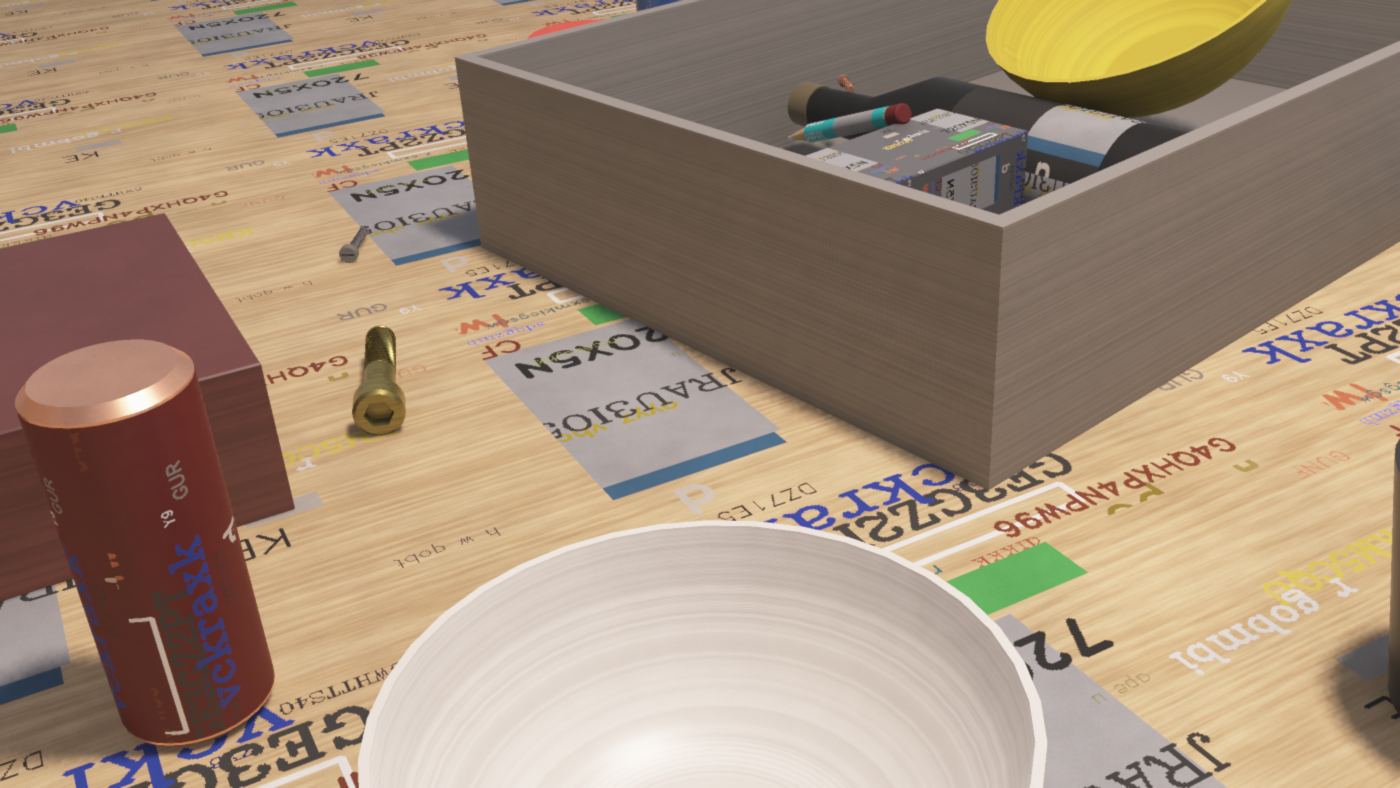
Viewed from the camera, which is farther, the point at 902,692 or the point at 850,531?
the point at 850,531

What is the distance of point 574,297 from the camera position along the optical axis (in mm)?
781

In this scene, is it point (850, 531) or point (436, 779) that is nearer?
point (436, 779)

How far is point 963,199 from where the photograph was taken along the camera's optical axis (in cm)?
73.6

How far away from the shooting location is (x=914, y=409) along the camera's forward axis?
0.600m

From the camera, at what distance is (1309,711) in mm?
455

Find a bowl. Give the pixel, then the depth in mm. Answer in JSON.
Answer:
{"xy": [1127, 45], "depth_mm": 884}

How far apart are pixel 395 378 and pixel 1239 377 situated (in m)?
0.411

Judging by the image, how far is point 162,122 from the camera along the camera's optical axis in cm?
113.7

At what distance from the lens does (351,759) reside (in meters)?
0.460

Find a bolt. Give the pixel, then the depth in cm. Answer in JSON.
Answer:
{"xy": [351, 249], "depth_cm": 83.9}

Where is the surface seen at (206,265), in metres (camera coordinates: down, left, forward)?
(-0.080, 0.309, 0.854)

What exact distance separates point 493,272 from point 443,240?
68mm

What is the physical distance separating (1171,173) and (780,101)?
1.378 feet

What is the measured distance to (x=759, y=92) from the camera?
0.954 metres

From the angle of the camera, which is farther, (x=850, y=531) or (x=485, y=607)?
(x=850, y=531)

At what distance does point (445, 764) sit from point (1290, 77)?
34.91 inches

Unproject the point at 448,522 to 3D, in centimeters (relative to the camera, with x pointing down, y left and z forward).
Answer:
(5.5, 10.7, 58.3)

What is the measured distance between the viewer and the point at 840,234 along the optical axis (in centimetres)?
59.7
